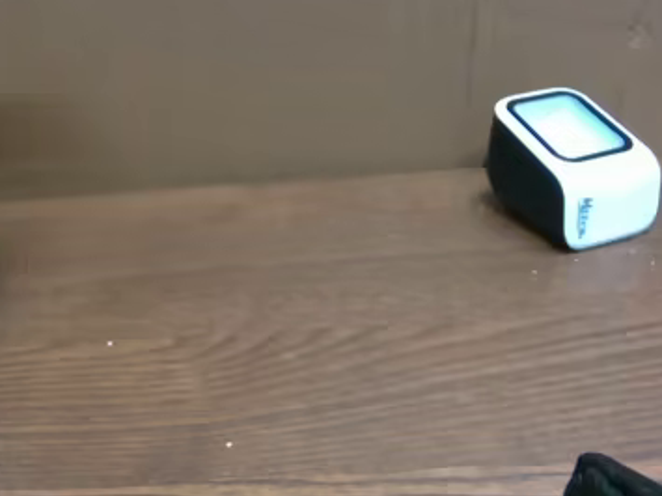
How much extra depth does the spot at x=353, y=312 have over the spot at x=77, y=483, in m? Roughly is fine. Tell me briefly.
Around 0.13 m deeper.
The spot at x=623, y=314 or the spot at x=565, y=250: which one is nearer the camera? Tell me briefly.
The spot at x=623, y=314 is the nearer one.
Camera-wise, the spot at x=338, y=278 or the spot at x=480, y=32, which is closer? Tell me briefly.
The spot at x=338, y=278 is the nearer one.
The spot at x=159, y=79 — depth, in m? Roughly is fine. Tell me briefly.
It's about 0.57 m away.
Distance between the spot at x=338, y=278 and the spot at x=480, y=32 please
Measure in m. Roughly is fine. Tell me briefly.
Estimated: 0.28 m.
